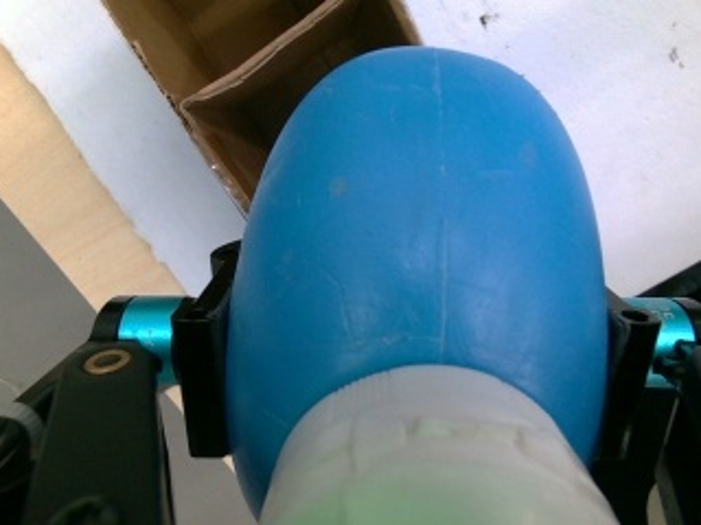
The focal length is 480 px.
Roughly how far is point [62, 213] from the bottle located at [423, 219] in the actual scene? About 0.403 m.
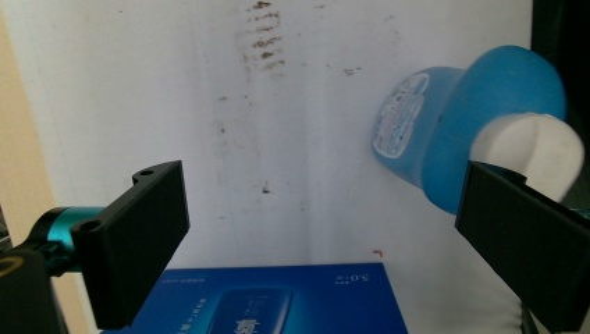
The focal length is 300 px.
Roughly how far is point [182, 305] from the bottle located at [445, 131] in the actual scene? About 0.265 m.
